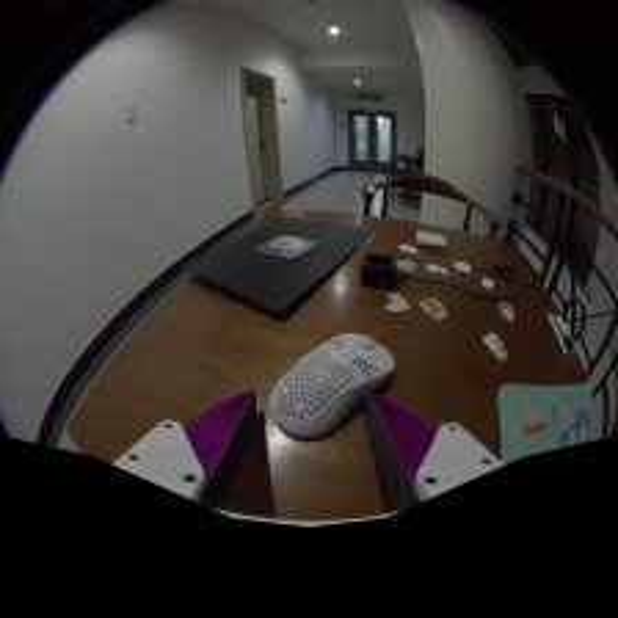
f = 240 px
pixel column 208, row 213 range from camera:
2.11 metres
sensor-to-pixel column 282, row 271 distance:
0.35 metres
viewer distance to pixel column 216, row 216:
2.24 metres
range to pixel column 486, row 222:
1.10 metres
